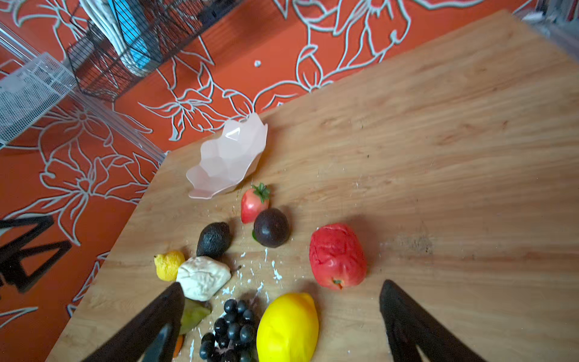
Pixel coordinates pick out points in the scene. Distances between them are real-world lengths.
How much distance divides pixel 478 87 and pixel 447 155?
0.14 m

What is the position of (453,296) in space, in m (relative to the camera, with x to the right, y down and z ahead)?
(0.184, 0.121, 0.218)

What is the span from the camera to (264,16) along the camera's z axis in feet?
1.56

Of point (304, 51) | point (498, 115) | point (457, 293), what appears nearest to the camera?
point (457, 293)

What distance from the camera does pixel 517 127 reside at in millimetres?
277

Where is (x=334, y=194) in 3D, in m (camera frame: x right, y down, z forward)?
(0.092, 0.030, 0.364)

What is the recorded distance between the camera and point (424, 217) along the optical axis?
27.3cm

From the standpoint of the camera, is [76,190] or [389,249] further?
[76,190]

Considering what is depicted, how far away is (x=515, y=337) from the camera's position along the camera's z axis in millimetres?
184

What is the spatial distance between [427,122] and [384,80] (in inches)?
6.57

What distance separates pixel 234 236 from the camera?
1.411ft

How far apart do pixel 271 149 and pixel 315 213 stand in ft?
0.77

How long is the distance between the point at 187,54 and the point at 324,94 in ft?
1.32

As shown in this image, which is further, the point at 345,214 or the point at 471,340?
the point at 345,214

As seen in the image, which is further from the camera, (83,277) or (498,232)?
(83,277)

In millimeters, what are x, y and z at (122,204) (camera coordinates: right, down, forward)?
(-616, 102, 776)

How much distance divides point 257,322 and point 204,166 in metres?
0.42

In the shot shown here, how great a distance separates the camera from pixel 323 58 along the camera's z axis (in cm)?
52.6

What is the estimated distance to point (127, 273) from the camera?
0.55 m

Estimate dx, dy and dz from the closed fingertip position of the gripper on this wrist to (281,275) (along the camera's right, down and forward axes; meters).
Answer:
(-0.004, 0.100, 0.234)

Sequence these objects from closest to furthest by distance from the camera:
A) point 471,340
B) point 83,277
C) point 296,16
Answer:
point 471,340 < point 296,16 < point 83,277

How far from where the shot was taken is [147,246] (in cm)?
57.4

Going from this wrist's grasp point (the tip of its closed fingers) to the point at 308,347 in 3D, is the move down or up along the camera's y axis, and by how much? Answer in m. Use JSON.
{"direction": "down", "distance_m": 0.129}

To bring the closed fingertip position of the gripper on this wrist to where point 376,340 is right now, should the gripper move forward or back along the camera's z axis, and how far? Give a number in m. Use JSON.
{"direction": "forward", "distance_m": 0.134}

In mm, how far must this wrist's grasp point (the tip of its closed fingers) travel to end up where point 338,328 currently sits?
214

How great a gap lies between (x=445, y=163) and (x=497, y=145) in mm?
62

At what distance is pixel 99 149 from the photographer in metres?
0.74
